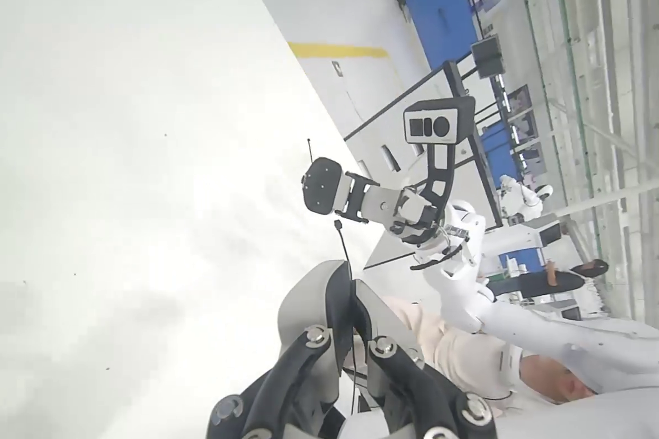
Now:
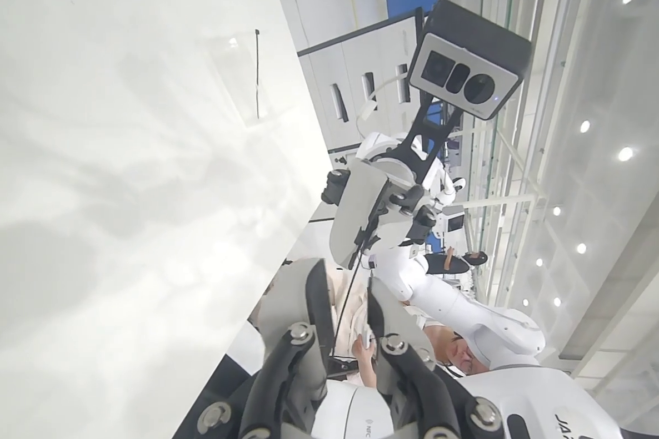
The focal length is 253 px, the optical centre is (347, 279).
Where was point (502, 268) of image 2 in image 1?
[642, 278]
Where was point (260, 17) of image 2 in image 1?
[307, 125]
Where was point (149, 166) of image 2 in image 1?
[246, 248]
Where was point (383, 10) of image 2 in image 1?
[425, 65]
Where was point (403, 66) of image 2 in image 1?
hidden
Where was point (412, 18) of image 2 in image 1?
[441, 71]
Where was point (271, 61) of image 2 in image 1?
[322, 153]
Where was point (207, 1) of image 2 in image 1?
[272, 133]
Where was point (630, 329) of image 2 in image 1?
out of view
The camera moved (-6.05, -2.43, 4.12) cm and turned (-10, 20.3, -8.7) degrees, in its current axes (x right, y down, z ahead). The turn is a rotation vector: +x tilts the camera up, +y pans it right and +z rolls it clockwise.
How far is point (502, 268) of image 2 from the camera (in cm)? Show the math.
Same point in image 1: (642, 278)
Lens distortion: too large to triangulate
Depth ≈ 501.9 cm
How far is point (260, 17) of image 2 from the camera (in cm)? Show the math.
Same point in image 1: (307, 125)
Lens distortion: too large to triangulate
Depth ≈ 39.9 cm
